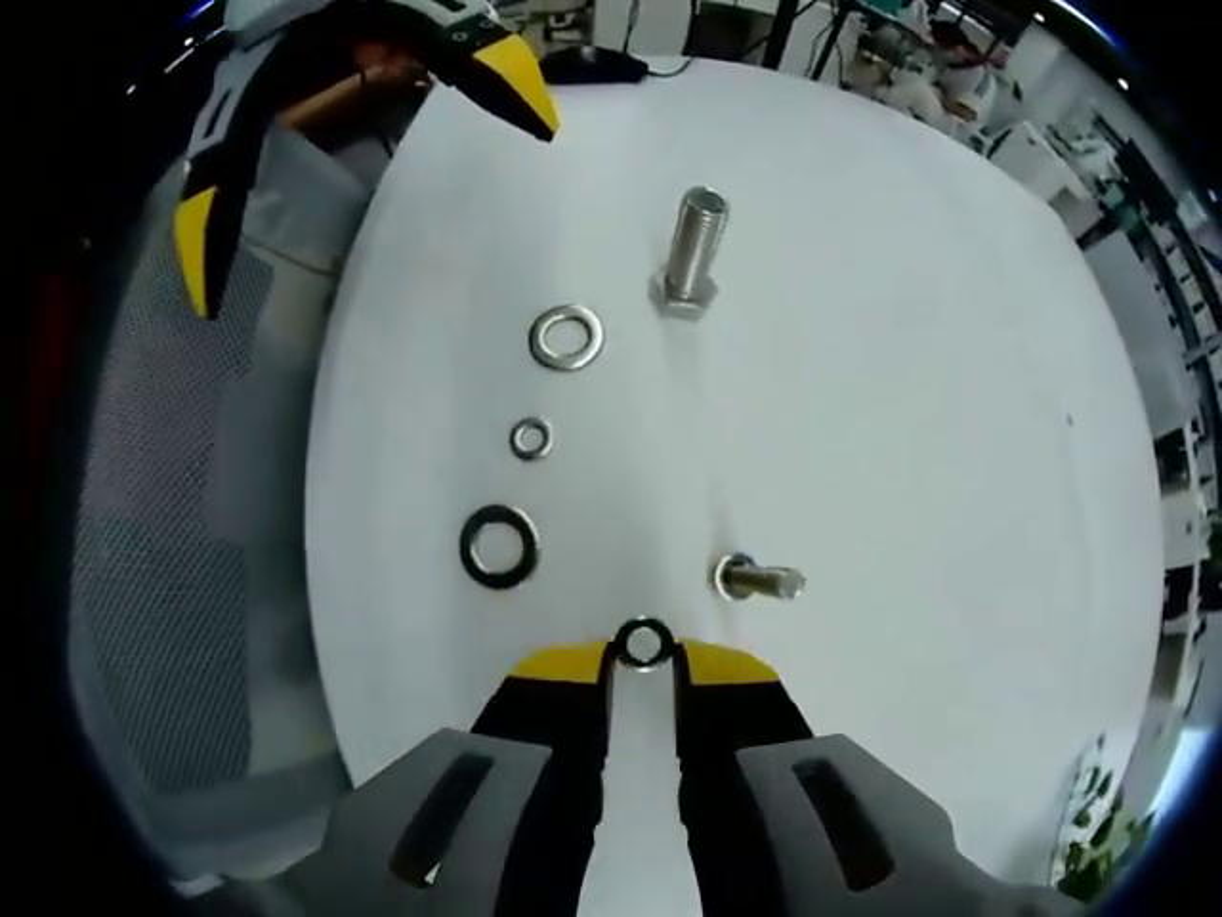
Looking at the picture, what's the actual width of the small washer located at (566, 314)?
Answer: Close to 3.4 centimeters.
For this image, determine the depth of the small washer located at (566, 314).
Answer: Depth: 18.5 centimeters.
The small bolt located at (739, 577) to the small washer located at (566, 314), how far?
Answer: Roughly 14.1 centimeters in a straight line.
